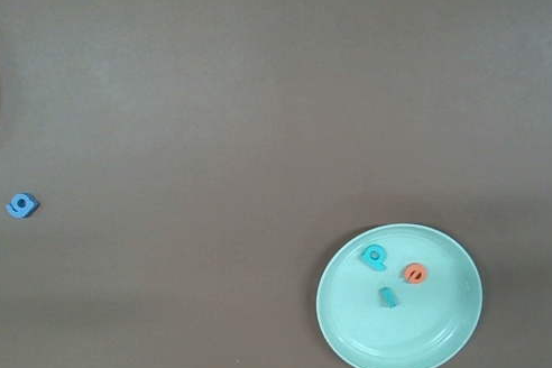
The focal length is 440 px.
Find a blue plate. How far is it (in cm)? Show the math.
Pixel: (393, 327)
Edges: (316, 300), (481, 300)
Span in pixels = 481 - 316 = 165 px
Actual span ≈ 19.7 cm
Depth = focal length * actual span / span in pixels = 440 * 19.7 / 165 = 52.5 cm
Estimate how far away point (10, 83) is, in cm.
48.6
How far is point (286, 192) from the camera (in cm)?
51.2
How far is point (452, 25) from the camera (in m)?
0.460
